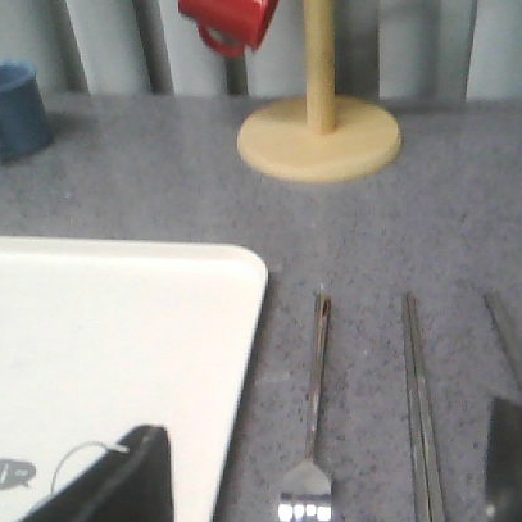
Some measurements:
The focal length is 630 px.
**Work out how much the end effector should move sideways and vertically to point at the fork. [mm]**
11 to the left, then 128 down

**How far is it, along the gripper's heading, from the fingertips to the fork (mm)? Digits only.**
155

